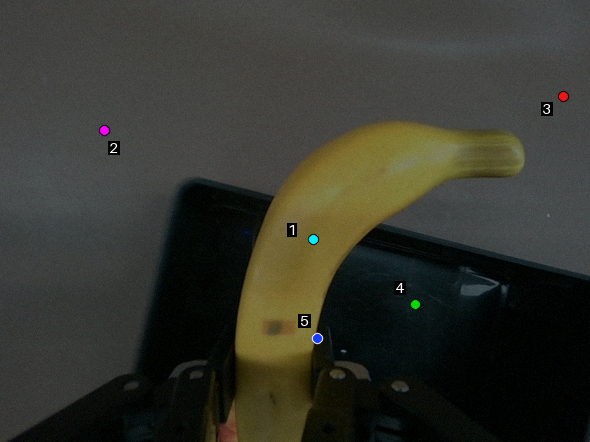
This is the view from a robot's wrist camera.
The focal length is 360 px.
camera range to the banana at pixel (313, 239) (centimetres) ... 12.8
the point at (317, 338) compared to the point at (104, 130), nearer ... point at (317, 338)
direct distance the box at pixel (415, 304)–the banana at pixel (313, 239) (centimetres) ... 24.6
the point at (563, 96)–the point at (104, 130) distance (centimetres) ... 44.2
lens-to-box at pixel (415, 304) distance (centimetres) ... 33.9
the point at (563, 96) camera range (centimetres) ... 35.8
